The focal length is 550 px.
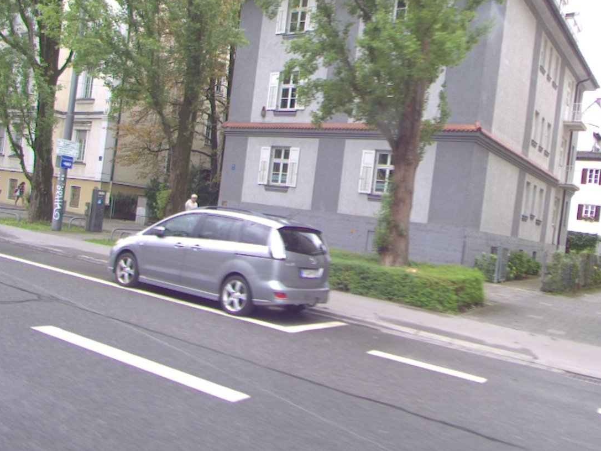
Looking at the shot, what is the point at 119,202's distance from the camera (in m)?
32.7

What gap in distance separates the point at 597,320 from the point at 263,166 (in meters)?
16.7

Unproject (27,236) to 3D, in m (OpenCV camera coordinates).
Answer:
(-8.50, 0.34, 18.06)

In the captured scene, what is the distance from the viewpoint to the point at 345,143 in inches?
897

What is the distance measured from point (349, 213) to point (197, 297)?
12991 mm

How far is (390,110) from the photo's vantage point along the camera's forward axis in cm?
1341

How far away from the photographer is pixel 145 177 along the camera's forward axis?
3040cm

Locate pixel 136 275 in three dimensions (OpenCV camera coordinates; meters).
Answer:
(-2.95, 0.88, 10.22)

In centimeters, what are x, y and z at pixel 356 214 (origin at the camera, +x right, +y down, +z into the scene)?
(230, -44, 2219)

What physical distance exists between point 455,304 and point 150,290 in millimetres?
6076

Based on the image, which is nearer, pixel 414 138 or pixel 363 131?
pixel 414 138

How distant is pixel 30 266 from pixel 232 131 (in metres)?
16.0

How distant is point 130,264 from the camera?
10.4 metres

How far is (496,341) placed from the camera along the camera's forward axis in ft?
28.7

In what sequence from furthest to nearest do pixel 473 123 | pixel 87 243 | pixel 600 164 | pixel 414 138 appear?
pixel 600 164
pixel 473 123
pixel 87 243
pixel 414 138

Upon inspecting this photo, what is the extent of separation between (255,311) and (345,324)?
156cm

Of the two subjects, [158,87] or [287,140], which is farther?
[287,140]

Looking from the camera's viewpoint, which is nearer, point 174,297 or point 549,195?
point 174,297

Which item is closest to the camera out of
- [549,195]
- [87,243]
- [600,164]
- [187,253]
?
[187,253]

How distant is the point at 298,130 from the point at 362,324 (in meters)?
15.8

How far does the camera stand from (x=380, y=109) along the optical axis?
13447mm

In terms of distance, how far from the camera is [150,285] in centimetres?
1090

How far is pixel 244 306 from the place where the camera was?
8637 millimetres
